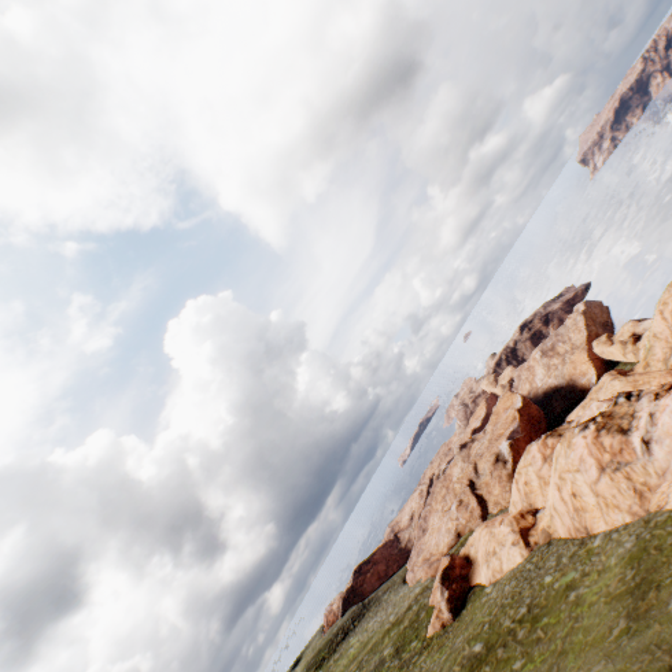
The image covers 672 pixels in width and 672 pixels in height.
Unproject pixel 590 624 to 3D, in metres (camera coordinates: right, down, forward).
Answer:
(13.50, 15.27, 22.29)

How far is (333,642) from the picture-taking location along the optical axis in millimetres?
73690

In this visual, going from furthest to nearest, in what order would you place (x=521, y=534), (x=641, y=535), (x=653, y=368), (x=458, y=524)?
(x=458, y=524) → (x=653, y=368) → (x=521, y=534) → (x=641, y=535)

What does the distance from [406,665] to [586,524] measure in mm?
23641

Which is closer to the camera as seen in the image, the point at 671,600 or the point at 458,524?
the point at 671,600

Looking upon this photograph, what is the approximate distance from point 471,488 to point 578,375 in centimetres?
2869

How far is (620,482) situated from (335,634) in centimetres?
6507

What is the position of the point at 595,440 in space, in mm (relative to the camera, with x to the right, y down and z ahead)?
(19644, 7956, 31945)

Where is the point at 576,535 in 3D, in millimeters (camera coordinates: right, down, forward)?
(19219, 15907, 33692)

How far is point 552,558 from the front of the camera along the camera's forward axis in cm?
3400

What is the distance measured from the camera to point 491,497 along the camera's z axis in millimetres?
65556

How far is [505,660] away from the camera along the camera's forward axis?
89.0 feet

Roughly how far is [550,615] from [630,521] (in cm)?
830

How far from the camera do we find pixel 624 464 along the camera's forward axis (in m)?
30.0

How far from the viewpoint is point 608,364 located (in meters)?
74.6

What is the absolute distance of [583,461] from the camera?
1285 inches

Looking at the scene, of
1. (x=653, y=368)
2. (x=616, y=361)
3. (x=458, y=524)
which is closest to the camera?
(x=653, y=368)

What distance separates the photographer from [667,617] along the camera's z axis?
16774 millimetres

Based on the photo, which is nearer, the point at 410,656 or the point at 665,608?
the point at 665,608

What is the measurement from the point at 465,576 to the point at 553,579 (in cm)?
2178

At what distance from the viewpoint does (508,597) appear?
34428mm

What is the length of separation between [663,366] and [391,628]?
4615cm

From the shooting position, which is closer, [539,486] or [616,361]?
[539,486]
